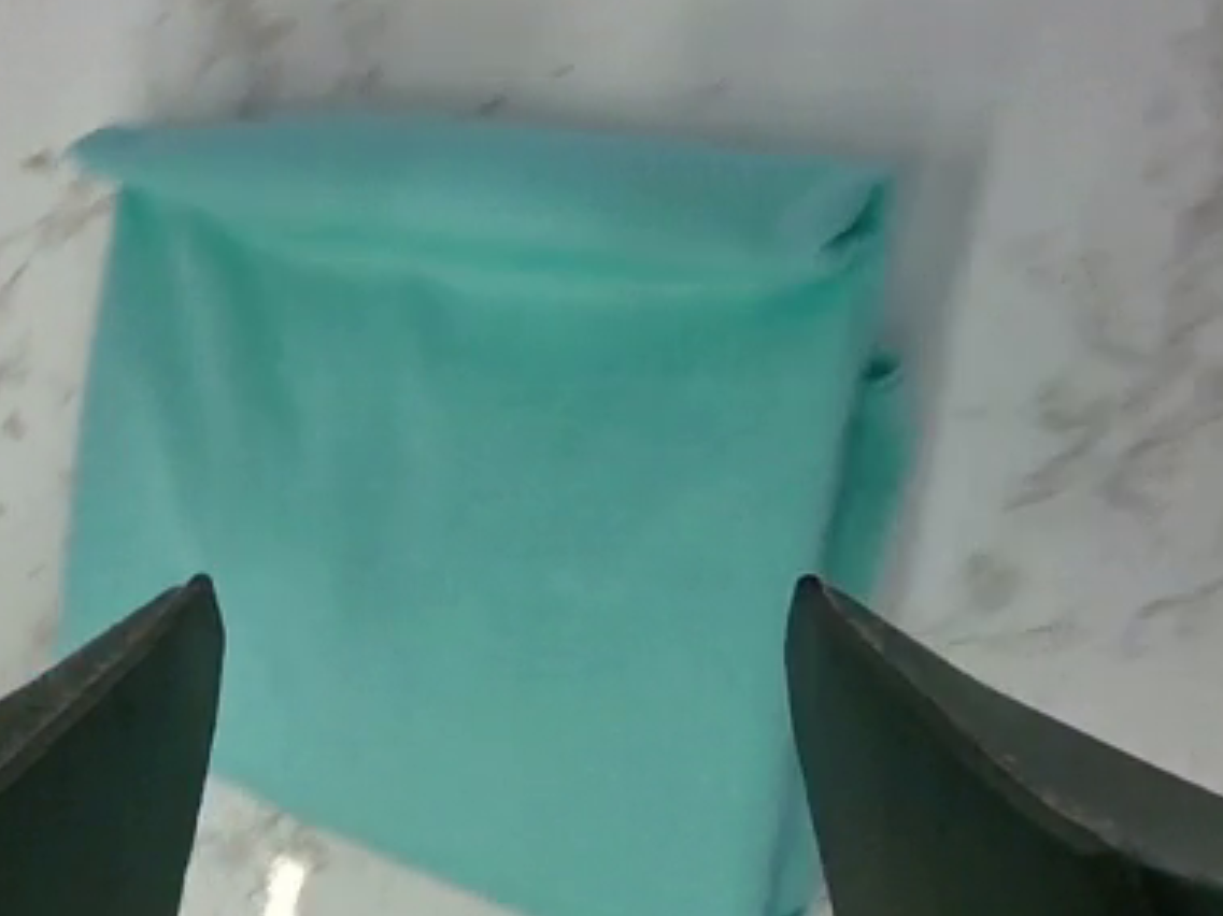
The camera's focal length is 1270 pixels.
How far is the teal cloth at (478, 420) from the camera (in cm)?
32.4
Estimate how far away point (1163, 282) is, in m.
0.255
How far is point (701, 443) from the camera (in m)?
0.285
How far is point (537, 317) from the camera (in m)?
0.308
